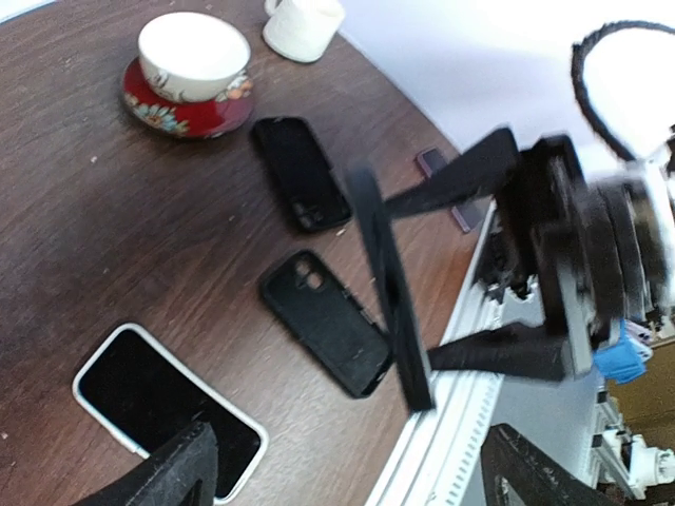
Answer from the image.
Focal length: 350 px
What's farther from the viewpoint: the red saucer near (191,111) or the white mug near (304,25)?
the white mug
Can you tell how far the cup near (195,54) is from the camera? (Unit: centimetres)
29 cm
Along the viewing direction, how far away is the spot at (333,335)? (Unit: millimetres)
341 mm
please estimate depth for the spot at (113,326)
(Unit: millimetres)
236 mm
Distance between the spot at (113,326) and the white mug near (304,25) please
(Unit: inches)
17 in
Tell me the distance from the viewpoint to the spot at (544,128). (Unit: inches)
23 in
